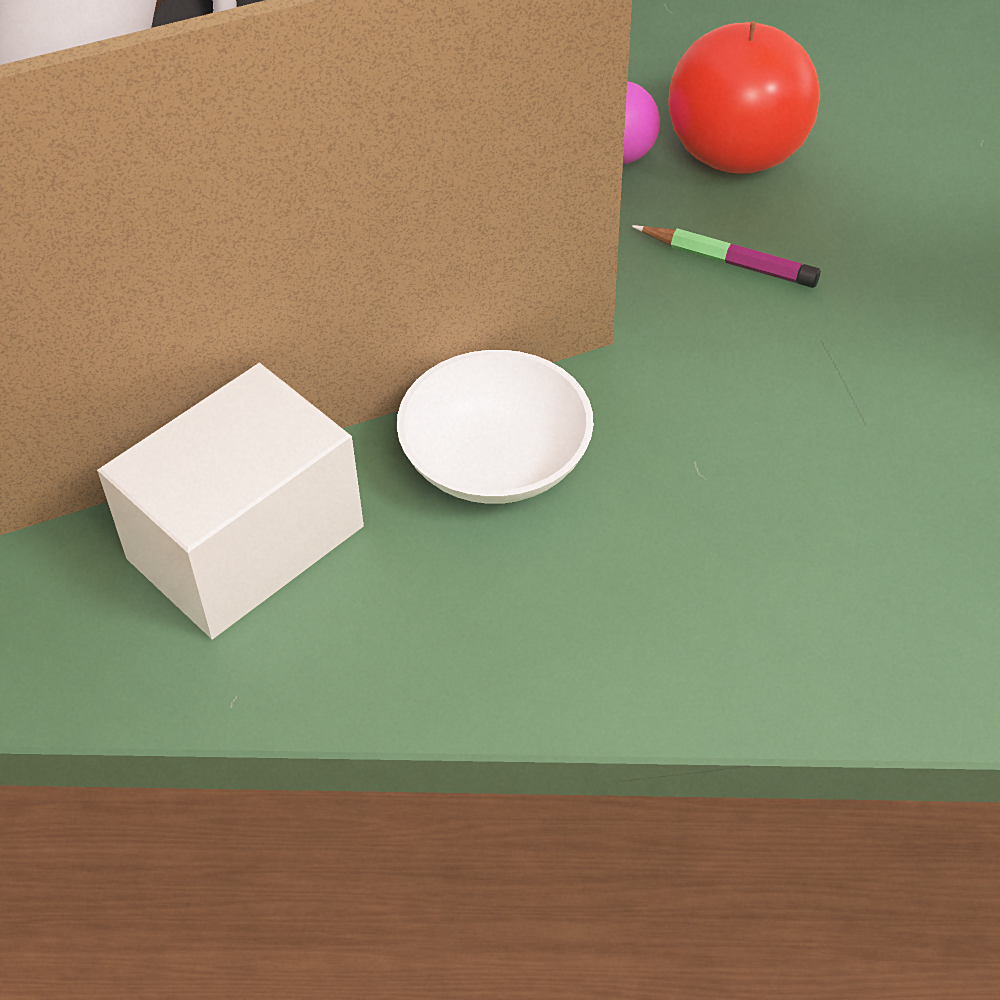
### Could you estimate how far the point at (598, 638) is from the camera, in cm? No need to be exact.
65

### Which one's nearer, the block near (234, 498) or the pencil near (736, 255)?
block

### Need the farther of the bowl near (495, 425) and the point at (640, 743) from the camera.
bowl near (495, 425)

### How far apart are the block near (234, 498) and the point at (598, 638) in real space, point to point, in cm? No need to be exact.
16

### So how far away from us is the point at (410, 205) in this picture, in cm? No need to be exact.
64

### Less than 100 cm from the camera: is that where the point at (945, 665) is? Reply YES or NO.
YES

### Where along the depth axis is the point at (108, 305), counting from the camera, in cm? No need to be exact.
62

